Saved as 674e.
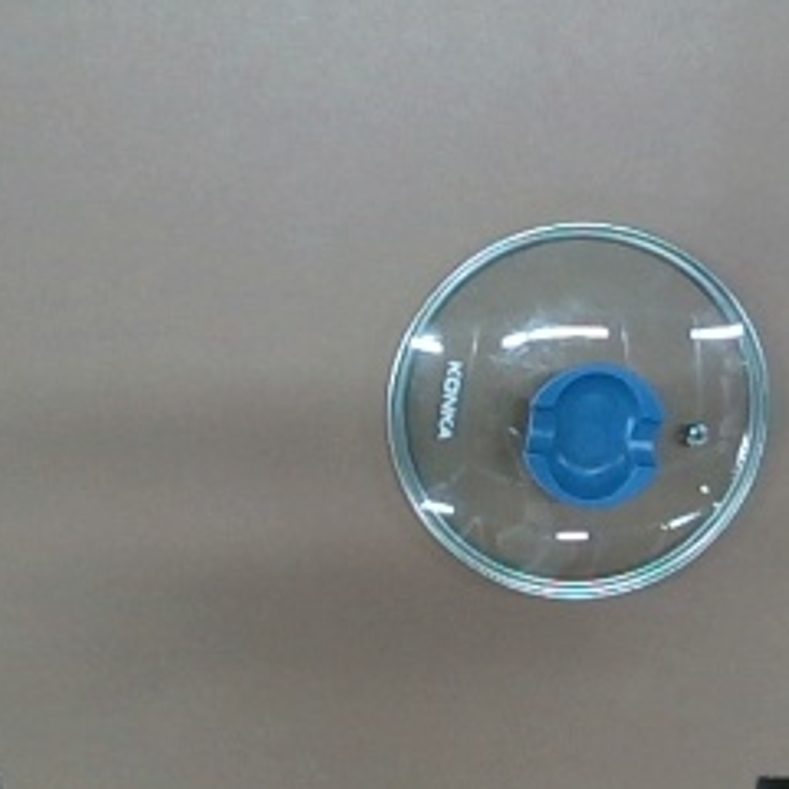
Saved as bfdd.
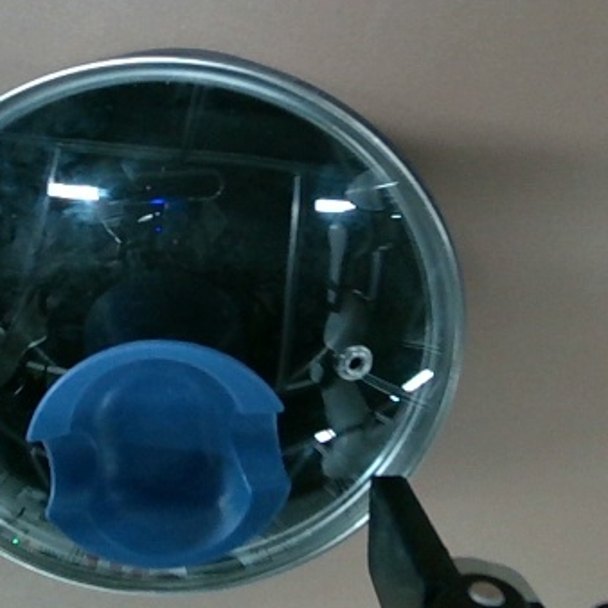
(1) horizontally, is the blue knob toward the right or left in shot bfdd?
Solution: Left.
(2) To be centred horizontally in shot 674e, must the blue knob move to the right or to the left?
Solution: Left.
